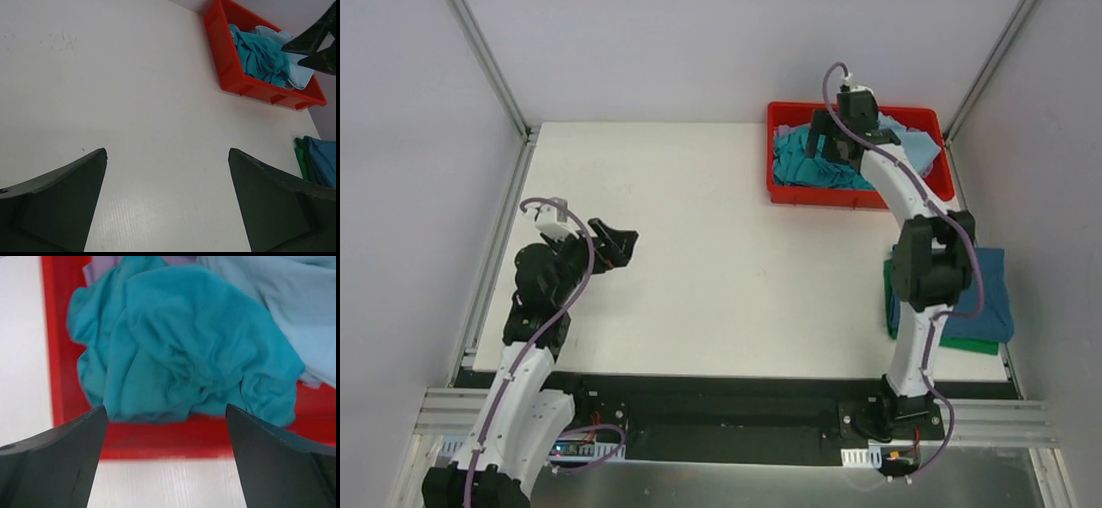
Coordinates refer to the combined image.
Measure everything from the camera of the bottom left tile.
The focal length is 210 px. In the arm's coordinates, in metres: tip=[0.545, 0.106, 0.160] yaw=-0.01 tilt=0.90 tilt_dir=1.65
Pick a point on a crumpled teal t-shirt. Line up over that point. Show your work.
Crumpled teal t-shirt: at (178, 340)
Where the gripper would land: (177, 399)
Error right in the picture ≈ 0.002 m
Error up in the picture ≈ 0.065 m
Picture right, in the arm's axes = (cos(yaw), sin(yaw)) = (cos(-0.01), sin(-0.01)) = (1.000, -0.010)
Picture up, in the arm's axes = (-sin(yaw), cos(yaw)) = (0.010, 1.000)
Move = error right × picture right + error up × picture up = 0.002 × (1.000, -0.010) + 0.065 × (0.010, 1.000) = (0.003, 0.065) m
New position = tip + move = (0.545, 0.106) + (0.003, 0.065) = (0.548, 0.171) m
Distance to move = √(0.003² + 0.065²) = 0.065 m
Already lined up (within 0.02 m)? 0.065 ≥ 0.02, so no
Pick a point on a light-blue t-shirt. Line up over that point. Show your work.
Light-blue t-shirt: at (283, 298)
Where the gripper would land: (177, 399)
Error right in the picture ≈ 0.103 m
Error up in the picture ≈ 0.096 m
Picture right, in the arm's axes = (cos(yaw), sin(yaw)) = (cos(-0.01), sin(-0.01)) = (1.000, -0.010)
Picture up, in the arm's axes = (-sin(yaw), cos(yaw)) = (0.010, 1.000)
Move = error right × picture right + error up × picture up = 0.103 × (1.000, -0.010) + 0.096 × (0.010, 1.000) = (0.104, 0.095) m
New position = tip + move = (0.545, 0.106) + (0.104, 0.095) = (0.649, 0.201) m
Distance to move = √(0.104² + 0.095²) = 0.141 m
Already lined up (within 0.02 m)? 0.141 ≥ 0.02, so no
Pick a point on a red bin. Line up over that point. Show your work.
Red bin: at (57, 335)
Where the gripper would land: (177, 399)
Error right in the picture ≈ -0.134 m
Error up in the picture ≈ 0.075 m
Picture right, in the arm's axes = (cos(yaw), sin(yaw)) = (cos(-0.01), sin(-0.01)) = (1.000, -0.010)
Picture up, in the arm's axes = (-sin(yaw), cos(yaw)) = (0.010, 1.000)
Move = error right × picture right + error up × picture up = -0.134 × (1.000, -0.010) + 0.075 × (0.010, 1.000) = (-0.133, 0.076) m
New position = tip + move = (0.545, 0.106) + (-0.133, 0.076) = (0.412, 0.182) m
Distance to move = √((-0.133)² + 0.076²) = 0.153 m
Already lined up (within 0.02 m)? 0.153 ≥ 0.02, so no
